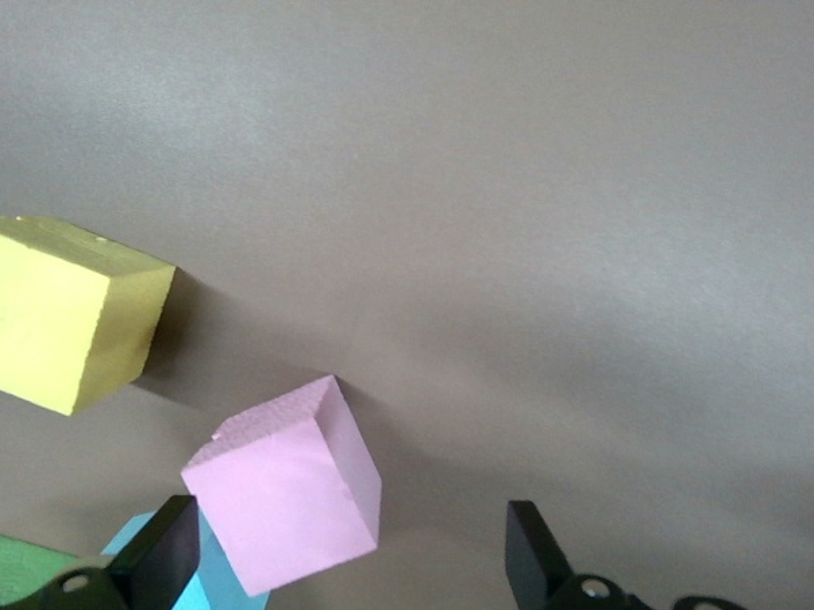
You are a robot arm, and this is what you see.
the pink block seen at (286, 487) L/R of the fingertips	Left.
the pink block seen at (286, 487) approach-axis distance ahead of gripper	41 mm.
